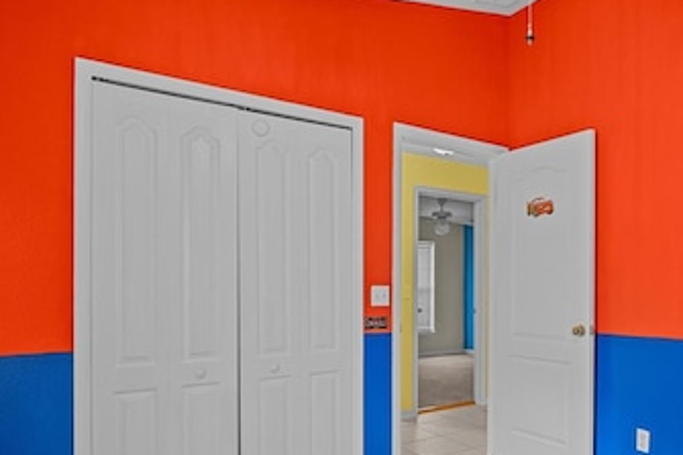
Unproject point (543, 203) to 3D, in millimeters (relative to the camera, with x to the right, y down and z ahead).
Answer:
(1261, -154, 3663)

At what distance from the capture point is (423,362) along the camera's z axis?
31.7 ft

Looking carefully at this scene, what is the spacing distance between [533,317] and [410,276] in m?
2.09

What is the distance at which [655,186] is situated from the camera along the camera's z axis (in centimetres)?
305

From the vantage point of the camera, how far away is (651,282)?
303 cm

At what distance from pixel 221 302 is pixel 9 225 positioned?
91 centimetres

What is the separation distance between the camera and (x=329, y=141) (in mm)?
3516

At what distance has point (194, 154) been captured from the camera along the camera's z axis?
10.4 ft

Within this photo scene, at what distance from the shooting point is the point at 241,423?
125 inches

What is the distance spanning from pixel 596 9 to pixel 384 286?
2.05 m

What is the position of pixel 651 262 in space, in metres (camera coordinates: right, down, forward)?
(1.67, 0.18, 3.04)

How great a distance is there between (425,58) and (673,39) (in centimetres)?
146

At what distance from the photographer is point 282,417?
10.8ft

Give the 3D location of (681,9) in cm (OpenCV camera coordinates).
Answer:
(175, -113, 297)

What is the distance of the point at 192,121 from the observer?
10.4 ft

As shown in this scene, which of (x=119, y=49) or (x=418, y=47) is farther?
(x=418, y=47)

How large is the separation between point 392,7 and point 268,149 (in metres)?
1.20

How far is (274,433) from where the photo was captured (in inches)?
128

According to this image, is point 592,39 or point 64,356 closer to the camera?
point 64,356

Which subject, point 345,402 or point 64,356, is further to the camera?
point 345,402

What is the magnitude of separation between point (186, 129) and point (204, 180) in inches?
9.8
